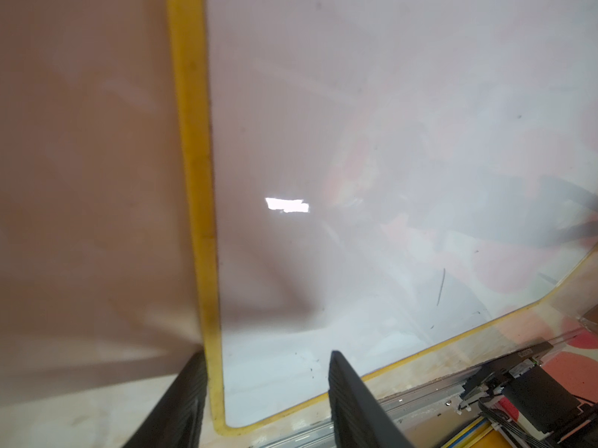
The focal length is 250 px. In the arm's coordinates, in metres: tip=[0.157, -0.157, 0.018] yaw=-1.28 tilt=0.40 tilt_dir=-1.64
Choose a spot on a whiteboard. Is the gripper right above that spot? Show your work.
Whiteboard: pixel (421, 134)
Spot straight below the gripper: (262, 341)
Error right in the image ≈ 0.045 m
Error up in the image ≈ 0.074 m
Image right, in the arm's axes = (cos(yaw), sin(yaw)) = (cos(-1.28), sin(-1.28)) = (0.287, -0.958)
Image up, in the arm's axes = (-sin(yaw), cos(yaw)) = (0.958, 0.287)
Move = error right × image right + error up × image up = 0.045 × (0.287, -0.958) + 0.074 × (0.958, 0.287) = (0.084, -0.022) m
New position = tip + move = (0.157, -0.157) + (0.084, -0.022) = (0.241, -0.179) m
Distance to move = √(0.084² + (-0.022)²) = 0.087 m
Lined up (within 0.02 m)? 0.087 ≥ 0.02, so no
